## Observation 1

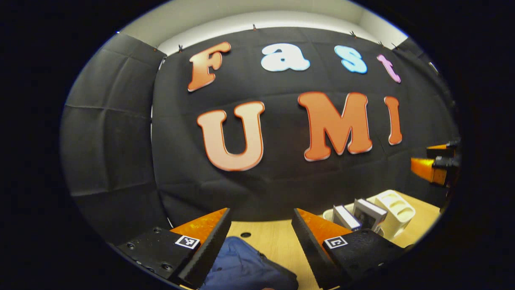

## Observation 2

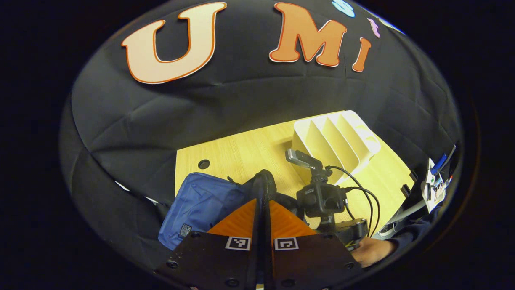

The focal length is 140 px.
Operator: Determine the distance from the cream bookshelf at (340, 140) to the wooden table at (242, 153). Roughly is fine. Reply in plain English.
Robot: About 43 centimetres, straight-line.
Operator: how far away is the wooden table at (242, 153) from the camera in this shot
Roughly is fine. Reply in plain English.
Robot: I'd estimate 63 centimetres.
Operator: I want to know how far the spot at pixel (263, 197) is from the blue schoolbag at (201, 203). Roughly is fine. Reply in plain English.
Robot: 30 centimetres or so.
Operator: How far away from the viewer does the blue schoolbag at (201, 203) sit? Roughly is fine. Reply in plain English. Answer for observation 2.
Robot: Close to 34 centimetres.
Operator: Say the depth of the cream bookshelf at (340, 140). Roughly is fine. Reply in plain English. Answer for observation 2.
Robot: 47 centimetres or so.
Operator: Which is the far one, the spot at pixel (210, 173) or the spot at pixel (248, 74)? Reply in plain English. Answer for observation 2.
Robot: The spot at pixel (210, 173), I'd say.
